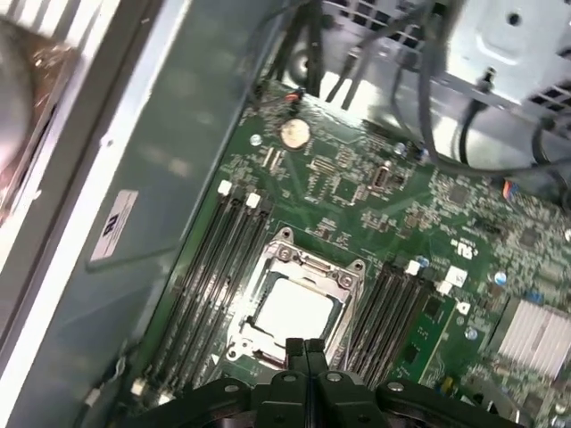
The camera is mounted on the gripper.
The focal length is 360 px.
How far away does pixel (13, 388) sit from the point where this was shot? -> approximately 10.3 centimetres
How far back from pixel (51, 352) is pixel (187, 239) along the optical axis? -> approximately 11.7 centimetres
Find the distance between pixel (145, 56) and the camera. -> approximately 10.1 centimetres
Taking 10 centimetres as the threshold, is pixel (423, 127) beyond it from the camera? (Y/N) -> Y
At what distance from the camera does pixel (59, 356) appear? -> approximately 14.3 centimetres
How far from the camera would you say pixel (132, 158) is? -> approximately 13.2 centimetres
Roughly how far is pixel (132, 158) from pixel (51, 352) in the actual scene? -> approximately 8.1 centimetres
